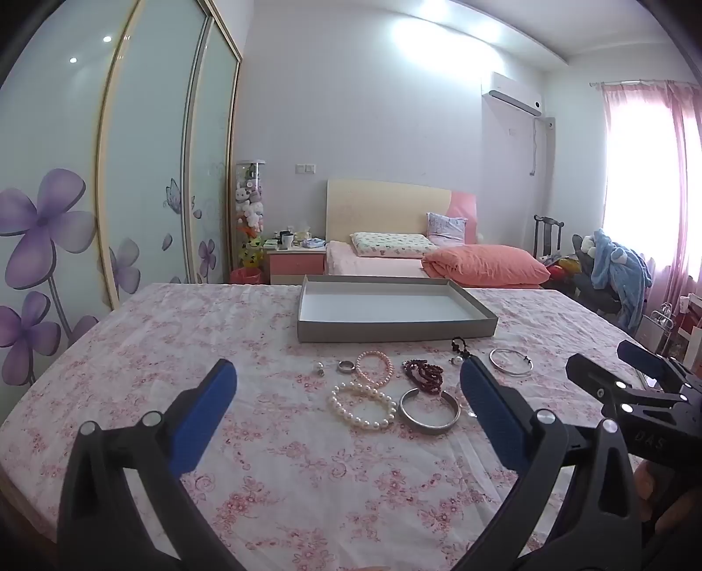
<question>Between point <381, 441> and point <483, 106>, what's closest to the camera?</question>
<answer>Point <381, 441>.</answer>
<question>Is it point <330, 424> or point <223, 207> that's closer to the camera?</question>
<answer>Point <330, 424>.</answer>
<question>How far into the scene is point <215, 411>, counting from the camera?</question>
<answer>Around 0.08 metres.</answer>
<question>From where this photo was taken, how far away is point <263, 245>?</question>
<answer>Around 2.11 metres.</answer>
<question>What distance separates point <308, 214> from the camera?</question>
<answer>Around 2.34 metres.</answer>
